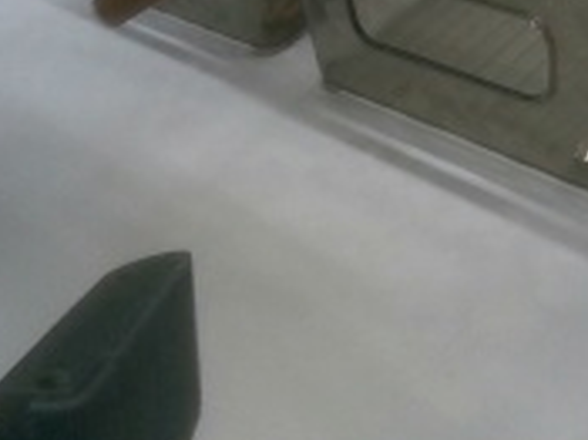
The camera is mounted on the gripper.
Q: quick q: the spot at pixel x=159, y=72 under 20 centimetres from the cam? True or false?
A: False.
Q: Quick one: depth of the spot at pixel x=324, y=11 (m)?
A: 0.282 metres.
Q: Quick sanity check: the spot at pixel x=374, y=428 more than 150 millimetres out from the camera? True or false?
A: True.
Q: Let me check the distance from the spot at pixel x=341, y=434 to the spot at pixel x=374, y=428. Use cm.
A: 1.0 centimetres.
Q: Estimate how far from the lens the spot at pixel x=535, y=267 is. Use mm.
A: 223 millimetres.
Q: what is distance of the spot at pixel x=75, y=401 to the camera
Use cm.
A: 6.7 centimetres.
